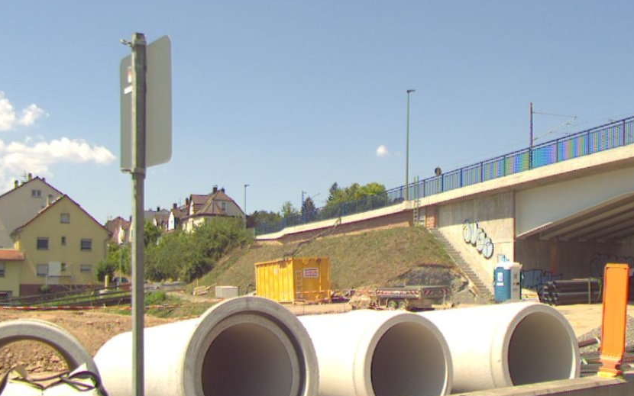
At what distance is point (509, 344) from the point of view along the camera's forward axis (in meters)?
8.28

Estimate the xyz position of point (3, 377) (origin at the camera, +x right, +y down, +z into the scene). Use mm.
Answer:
(-1958, 1078, 4609)

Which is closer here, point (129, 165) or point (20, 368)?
point (129, 165)

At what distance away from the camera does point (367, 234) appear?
5559 cm

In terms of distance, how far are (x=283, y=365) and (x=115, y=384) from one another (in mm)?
2018

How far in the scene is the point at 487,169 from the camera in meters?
47.6

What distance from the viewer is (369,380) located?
26.8 ft

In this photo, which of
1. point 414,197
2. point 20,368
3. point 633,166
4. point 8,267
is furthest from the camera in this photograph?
point 8,267

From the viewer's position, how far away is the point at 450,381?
23.5ft

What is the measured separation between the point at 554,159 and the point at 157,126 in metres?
40.3

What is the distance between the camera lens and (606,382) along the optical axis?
478 inches

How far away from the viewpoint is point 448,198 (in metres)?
52.9

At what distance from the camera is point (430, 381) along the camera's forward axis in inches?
289

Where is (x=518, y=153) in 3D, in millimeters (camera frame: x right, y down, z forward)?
(11668, -2416, 44783)

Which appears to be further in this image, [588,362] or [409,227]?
[409,227]

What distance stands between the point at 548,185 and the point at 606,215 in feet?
14.0

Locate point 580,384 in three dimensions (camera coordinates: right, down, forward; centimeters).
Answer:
(432, 295, 1237)

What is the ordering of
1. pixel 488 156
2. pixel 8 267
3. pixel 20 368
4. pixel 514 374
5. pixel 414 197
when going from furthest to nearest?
pixel 8 267 → pixel 414 197 → pixel 488 156 → pixel 514 374 → pixel 20 368

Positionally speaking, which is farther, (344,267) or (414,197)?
(414,197)

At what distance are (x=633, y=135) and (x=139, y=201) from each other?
36.5 m

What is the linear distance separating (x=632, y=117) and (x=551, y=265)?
13172 mm

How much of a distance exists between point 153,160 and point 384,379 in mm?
5282

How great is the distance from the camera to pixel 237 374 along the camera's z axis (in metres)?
7.61
